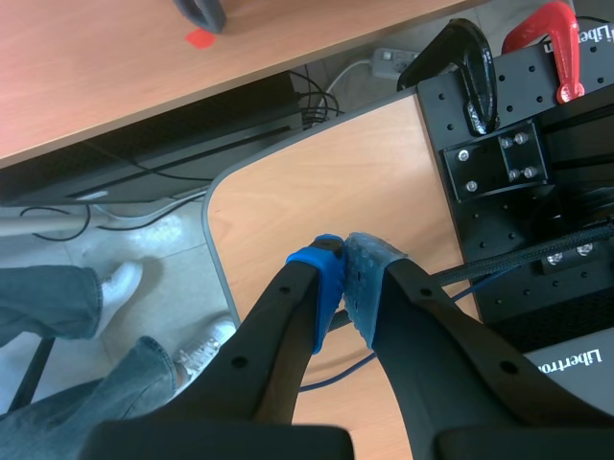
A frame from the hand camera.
Comparing the surface at 127,188 and the surface at 559,245, the smaller distance from the camera belongs to the surface at 559,245.
In camera coordinates, the surface at 179,117 has a depth of 20 in.
Of the surface at 214,277 and the surface at 420,417, nearest the camera position is the surface at 420,417.
From the camera's viewpoint, the closer of the surface at 127,224 and the surface at 147,347 is the surface at 147,347.
From the surface at 420,417 to the surface at 179,117 it is 20 in.
In the real scene, the surface at 214,277 and the surface at 127,224 are separated by 12 in, point to point.
Measured point to point, the surface at 147,347 and the surface at 559,245 are 36 in apart.
